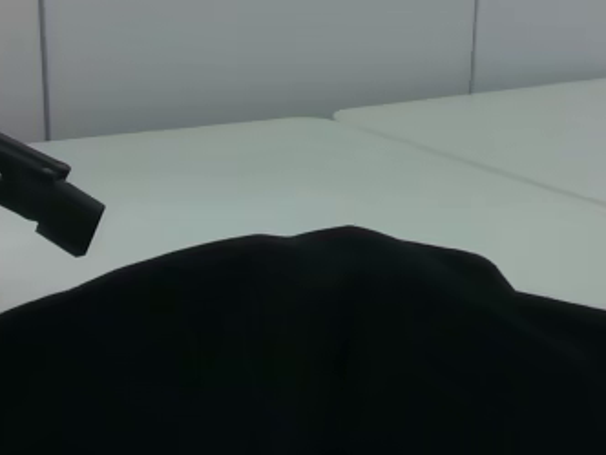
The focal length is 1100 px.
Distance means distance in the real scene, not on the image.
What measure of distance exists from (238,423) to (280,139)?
1.451 ft

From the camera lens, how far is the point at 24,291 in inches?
19.62

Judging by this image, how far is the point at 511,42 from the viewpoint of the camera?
1015 mm

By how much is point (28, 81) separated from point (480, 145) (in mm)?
336

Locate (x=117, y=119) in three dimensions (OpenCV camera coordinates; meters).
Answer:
(-0.144, -0.084, 0.858)

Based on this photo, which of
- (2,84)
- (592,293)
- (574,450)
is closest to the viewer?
(574,450)

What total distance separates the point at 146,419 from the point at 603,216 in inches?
13.33

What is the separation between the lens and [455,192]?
664 millimetres

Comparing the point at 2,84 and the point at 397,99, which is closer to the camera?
the point at 2,84

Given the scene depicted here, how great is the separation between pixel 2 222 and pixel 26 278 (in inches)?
3.60

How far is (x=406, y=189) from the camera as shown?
2.206 feet

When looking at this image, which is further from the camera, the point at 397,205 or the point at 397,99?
the point at 397,99

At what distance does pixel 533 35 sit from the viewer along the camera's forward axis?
1.023 meters

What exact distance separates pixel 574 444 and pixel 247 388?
111 millimetres

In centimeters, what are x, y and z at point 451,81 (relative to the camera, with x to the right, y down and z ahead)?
(13.5, -13.2, 99.6)

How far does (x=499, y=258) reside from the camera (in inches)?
21.50

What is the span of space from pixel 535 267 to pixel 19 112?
444mm

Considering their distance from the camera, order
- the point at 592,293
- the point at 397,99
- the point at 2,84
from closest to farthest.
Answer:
the point at 592,293 → the point at 2,84 → the point at 397,99

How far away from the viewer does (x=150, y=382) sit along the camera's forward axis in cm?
39.3

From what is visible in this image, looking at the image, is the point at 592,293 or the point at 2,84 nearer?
the point at 592,293

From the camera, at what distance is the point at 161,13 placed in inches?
33.50

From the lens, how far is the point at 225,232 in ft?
1.909

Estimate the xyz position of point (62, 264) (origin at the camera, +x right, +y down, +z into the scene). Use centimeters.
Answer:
(-11.5, 1.7, 53.5)
